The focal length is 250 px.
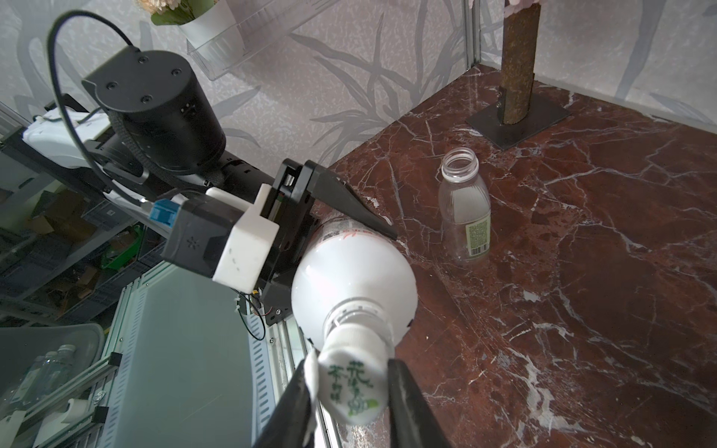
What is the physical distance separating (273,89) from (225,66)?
16.5 centimetres

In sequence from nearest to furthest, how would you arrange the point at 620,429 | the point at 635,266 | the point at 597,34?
the point at 620,429 < the point at 635,266 < the point at 597,34

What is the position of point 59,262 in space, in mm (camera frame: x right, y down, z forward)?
(-2200, 260, 1900)

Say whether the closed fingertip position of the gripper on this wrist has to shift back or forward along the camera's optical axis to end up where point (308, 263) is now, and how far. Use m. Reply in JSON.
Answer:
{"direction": "forward", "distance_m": 0.053}

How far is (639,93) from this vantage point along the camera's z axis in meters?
0.469

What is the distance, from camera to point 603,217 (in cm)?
38.1

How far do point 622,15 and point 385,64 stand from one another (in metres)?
0.464

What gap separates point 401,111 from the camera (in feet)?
2.629

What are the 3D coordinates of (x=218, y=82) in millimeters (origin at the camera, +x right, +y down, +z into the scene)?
(-313, -317, 598)

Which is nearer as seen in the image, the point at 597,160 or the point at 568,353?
the point at 568,353

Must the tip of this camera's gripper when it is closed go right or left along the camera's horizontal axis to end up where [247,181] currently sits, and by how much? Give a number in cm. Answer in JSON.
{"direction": "left", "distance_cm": 8.7}

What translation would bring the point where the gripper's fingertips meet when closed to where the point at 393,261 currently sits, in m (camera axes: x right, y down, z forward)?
(0.024, -0.032, 0.050)

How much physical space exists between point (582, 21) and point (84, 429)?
1305mm

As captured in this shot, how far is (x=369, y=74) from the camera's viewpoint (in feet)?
2.305

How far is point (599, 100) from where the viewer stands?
494mm

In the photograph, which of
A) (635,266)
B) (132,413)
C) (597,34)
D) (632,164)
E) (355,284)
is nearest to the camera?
(355,284)

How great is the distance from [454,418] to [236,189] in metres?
0.364

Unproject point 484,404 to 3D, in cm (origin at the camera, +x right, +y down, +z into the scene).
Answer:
(17.1, 21.1, 32.0)

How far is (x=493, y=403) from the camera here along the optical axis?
0.316m

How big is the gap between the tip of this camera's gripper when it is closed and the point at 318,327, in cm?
4.5

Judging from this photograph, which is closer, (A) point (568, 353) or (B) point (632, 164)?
(A) point (568, 353)

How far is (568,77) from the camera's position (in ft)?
1.849

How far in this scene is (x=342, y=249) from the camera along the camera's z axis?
0.472 feet

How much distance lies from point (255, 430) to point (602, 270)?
1.863ft

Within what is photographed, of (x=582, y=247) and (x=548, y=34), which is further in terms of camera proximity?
(x=548, y=34)

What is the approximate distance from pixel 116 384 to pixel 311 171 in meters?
0.787
